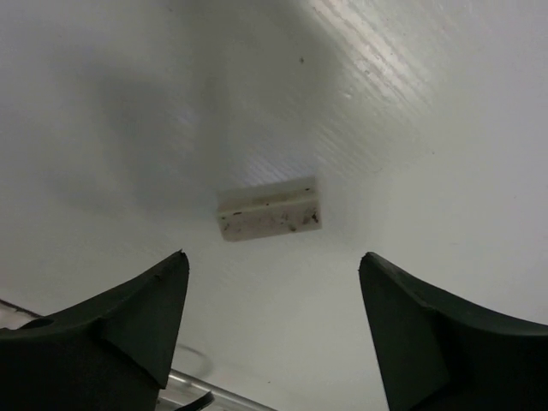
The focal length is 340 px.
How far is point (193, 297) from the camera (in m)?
0.223
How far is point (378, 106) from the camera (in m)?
0.154
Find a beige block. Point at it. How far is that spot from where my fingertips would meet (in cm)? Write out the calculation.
Where the fingertips would meet: at (273, 258), depth ≈ 14.9 cm
Beige block: at (267, 208), depth ≈ 17.3 cm
Forward = object depth - fingertip depth = 17.3 - 14.9 = 2.4 cm
Right of the fingertips ≈ -0.4 cm
Down from the fingertips ≈ -2.2 cm
Distance = √(forward² + right² + down²) = √(2.4² + (-0.4)² + (-2.2)²) = 3.3 cm
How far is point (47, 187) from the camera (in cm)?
17.4
